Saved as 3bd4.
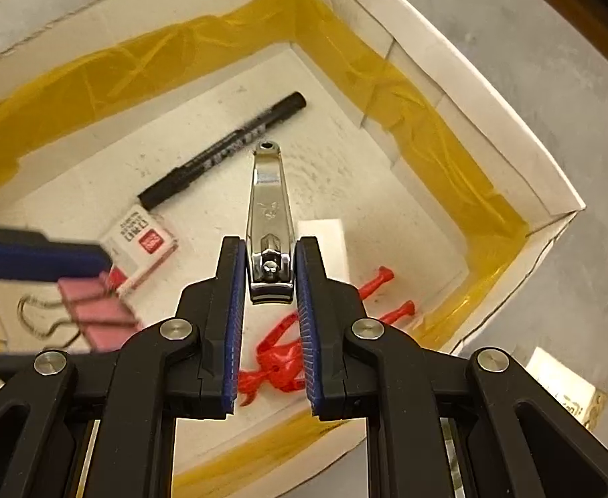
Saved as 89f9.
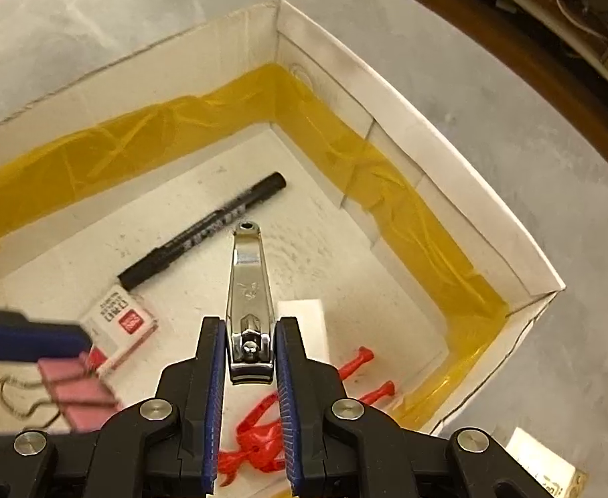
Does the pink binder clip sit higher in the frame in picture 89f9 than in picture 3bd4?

No.

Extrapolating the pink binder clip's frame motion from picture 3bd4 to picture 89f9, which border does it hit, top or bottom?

Bottom.

